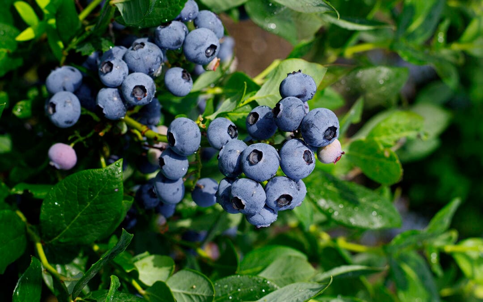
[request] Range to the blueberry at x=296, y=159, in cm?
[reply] About 22.5 cm.
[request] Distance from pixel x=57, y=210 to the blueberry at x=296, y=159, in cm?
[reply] About 10.4 cm.
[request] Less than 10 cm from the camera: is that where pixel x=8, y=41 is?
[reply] No.
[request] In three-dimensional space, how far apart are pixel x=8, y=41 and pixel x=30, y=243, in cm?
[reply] About 8.9 cm.
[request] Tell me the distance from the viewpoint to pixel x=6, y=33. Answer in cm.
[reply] About 28.3 cm.
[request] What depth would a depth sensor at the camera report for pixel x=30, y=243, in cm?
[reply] About 28.0 cm.
